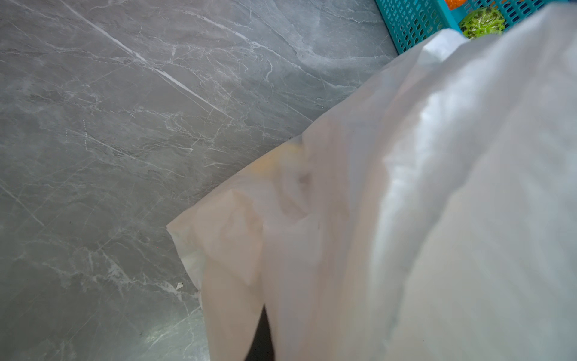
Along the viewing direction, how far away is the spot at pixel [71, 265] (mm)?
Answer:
Looks like 215 mm.
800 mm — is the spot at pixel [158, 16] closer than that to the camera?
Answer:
yes
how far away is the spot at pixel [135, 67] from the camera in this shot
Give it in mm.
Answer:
Roughly 288 mm.
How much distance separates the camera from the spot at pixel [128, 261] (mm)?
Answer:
Somewhere near 224 mm.
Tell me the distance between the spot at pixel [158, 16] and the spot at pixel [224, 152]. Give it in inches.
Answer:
Roughly 9.4 in.
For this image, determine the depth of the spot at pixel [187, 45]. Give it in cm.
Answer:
Maybe 31.2 cm.
